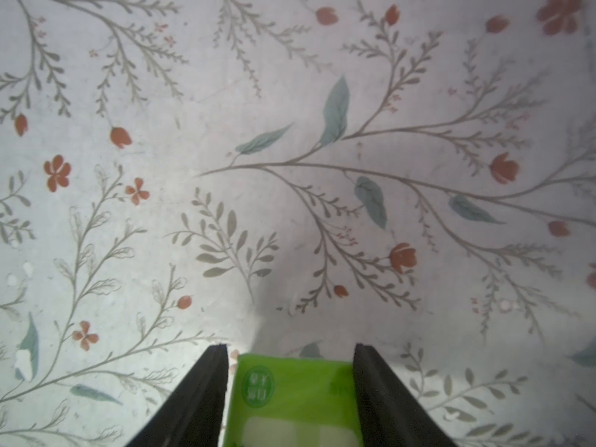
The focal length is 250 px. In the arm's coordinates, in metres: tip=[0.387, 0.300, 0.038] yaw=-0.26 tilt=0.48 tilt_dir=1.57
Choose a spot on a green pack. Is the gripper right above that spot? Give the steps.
Green pack: pixel (294, 404)
Where the gripper would land: (291, 361)
Error right in the picture ≈ 0.002 m
Error up in the picture ≈ -0.009 m
Picture right, in the arm's axes = (cos(yaw), sin(yaw)) = (cos(-0.26), sin(-0.26)) = (0.966, -0.257)
Picture up, in the arm's axes = (-sin(yaw), cos(yaw)) = (0.257, 0.966)
Move = error right * picture right + error up * picture up = 0.002 * (0.966, -0.257) + (-0.009) * (0.257, 0.966) = (0.000, -0.009) m
New position = tip + move = (0.387, 0.300) + (0.000, -0.009) = (0.387, 0.291) m
Length of the move = sqrt(0.000^2 + (-0.009)^2) = 0.009 m
Lined up (within 0.02 m)? 0.009 < 0.02, so yes
